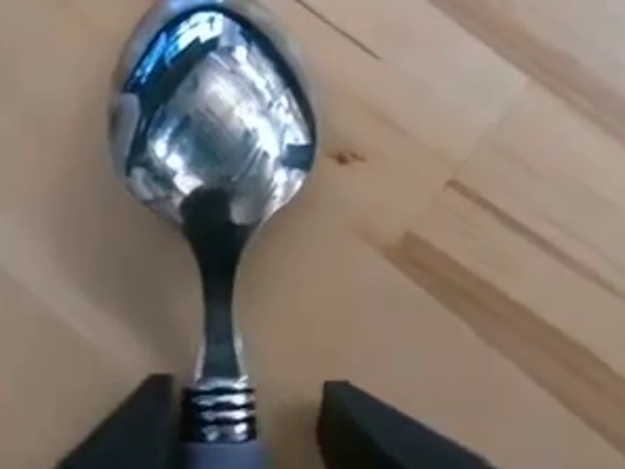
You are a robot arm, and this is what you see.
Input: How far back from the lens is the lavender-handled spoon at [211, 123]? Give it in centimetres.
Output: 8.5 centimetres.
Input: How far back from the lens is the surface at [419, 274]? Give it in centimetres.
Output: 9.8 centimetres.
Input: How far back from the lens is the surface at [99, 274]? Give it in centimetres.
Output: 9.1 centimetres.
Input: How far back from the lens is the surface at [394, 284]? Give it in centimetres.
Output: 9.8 centimetres.
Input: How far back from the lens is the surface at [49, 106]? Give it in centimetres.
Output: 9.5 centimetres.
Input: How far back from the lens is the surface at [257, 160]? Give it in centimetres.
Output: 8.6 centimetres.
